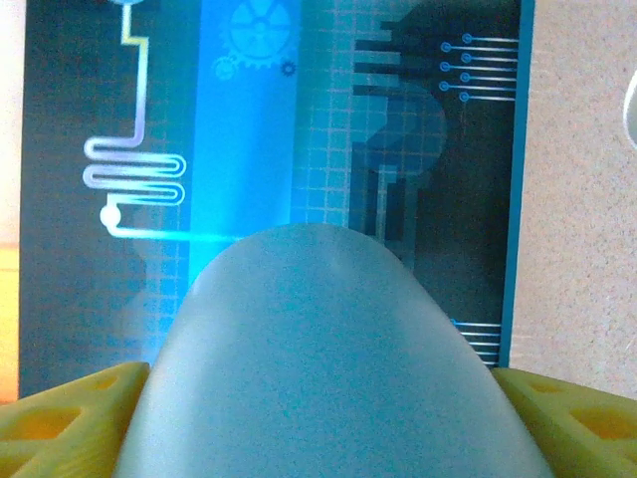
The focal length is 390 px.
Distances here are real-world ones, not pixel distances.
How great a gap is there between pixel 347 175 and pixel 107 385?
26.94 inches

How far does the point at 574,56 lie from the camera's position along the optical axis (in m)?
0.535

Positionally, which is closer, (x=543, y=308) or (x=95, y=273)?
(x=543, y=308)

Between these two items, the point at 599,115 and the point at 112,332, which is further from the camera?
the point at 112,332

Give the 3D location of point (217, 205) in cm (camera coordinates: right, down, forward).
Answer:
(-19.6, -7.2, 74.6)

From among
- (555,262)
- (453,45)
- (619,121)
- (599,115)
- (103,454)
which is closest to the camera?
(103,454)

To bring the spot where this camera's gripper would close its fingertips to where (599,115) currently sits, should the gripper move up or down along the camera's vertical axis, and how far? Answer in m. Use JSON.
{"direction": "up", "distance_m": 0.193}

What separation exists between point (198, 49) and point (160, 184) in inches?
10.60

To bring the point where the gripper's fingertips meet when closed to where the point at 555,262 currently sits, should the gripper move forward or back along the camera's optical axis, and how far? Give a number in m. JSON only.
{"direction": "forward", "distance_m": 0.461}

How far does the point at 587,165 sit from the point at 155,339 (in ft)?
2.531

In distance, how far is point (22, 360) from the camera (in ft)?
2.529

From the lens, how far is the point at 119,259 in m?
0.754

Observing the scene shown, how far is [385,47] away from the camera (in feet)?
2.404

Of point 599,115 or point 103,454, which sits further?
point 599,115

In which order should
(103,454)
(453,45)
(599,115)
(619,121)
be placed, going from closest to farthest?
(103,454)
(619,121)
(599,115)
(453,45)

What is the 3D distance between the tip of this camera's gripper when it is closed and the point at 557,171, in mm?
597

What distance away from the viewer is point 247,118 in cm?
74.1

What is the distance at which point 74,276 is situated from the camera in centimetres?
75.8

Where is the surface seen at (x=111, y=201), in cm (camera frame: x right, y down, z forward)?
(-40.3, -8.0, 75.0)

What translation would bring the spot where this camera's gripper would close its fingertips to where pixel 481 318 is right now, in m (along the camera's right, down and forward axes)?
(0.307, 0.109, 0.649)

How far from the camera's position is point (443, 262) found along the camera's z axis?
0.740m

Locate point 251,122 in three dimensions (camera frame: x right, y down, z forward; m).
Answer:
(-0.131, -0.229, 0.741)

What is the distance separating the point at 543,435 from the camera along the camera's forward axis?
6.7 centimetres

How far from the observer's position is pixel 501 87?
28.70 inches

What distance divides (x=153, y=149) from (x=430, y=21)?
58.1 cm

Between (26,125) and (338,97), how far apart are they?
609mm

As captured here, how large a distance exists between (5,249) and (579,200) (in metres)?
1.012
